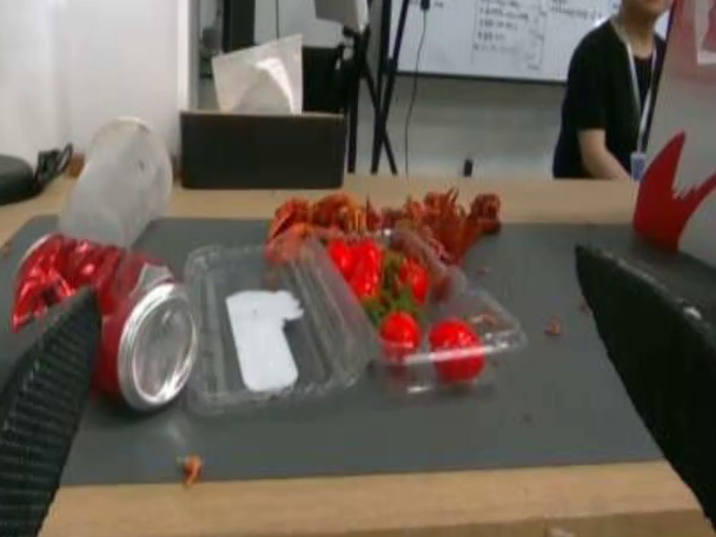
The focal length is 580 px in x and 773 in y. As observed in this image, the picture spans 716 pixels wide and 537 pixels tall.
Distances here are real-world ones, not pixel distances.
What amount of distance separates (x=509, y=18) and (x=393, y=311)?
2.646 meters

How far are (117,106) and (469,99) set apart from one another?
2.483 m

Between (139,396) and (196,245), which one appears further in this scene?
(196,245)

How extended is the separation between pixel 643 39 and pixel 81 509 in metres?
2.230

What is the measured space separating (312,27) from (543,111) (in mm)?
1277

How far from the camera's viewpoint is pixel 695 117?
2.092ft

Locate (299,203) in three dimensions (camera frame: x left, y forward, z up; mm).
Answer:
(61, 581, 50)

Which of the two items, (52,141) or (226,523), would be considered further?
(52,141)

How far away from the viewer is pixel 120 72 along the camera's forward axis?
2.489ft

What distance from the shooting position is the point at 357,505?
0.273 metres

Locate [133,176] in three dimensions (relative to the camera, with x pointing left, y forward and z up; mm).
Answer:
(207, 507, 64)

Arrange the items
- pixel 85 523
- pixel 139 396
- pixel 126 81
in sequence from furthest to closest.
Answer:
1. pixel 126 81
2. pixel 139 396
3. pixel 85 523

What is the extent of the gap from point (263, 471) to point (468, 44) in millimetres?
2704

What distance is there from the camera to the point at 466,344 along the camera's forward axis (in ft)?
1.197

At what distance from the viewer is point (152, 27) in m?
0.754

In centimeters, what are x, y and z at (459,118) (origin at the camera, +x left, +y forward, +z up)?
(-51.6, 304.9, 58.7)

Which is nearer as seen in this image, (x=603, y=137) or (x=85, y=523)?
(x=85, y=523)

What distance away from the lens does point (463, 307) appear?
0.435 m

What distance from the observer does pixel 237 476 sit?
11.03 inches

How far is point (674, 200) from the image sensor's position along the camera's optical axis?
2.211ft

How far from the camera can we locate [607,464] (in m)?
0.326

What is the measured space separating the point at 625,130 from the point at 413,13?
106.7cm

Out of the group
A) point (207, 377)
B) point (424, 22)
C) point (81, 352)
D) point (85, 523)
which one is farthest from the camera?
point (424, 22)
